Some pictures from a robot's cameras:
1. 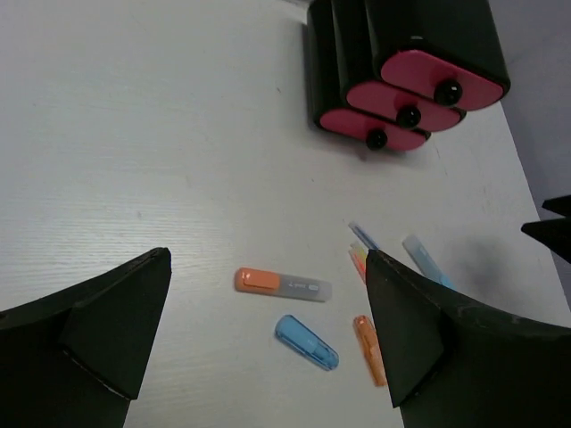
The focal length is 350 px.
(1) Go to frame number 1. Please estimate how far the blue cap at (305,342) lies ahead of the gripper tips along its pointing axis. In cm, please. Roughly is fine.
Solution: 5
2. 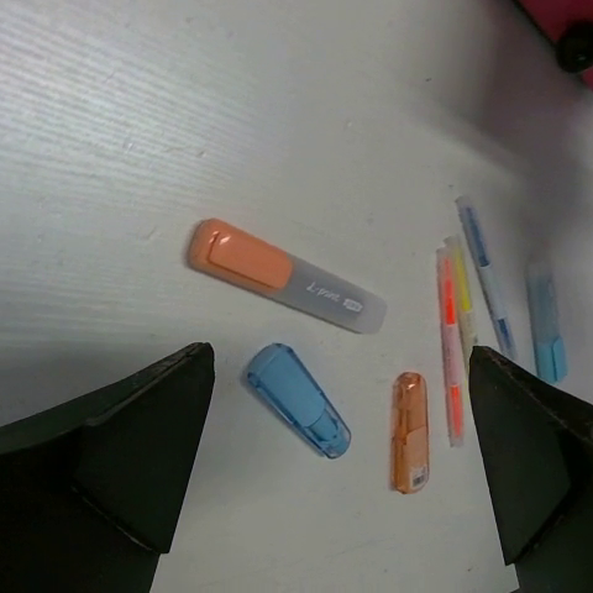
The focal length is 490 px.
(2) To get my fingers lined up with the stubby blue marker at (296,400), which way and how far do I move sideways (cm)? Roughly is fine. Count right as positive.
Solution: -3
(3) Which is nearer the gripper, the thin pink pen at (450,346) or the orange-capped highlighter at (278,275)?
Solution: orange-capped highlighter
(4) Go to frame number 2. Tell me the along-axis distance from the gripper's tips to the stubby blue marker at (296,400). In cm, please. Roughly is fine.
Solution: 4
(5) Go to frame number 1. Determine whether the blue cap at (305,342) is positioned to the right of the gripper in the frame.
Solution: yes
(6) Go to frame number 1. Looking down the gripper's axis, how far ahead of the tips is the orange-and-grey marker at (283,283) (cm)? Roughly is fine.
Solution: 11
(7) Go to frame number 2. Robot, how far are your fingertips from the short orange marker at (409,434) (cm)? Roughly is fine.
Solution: 19
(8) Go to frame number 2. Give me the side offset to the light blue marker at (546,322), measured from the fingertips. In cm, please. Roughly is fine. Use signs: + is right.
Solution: +16
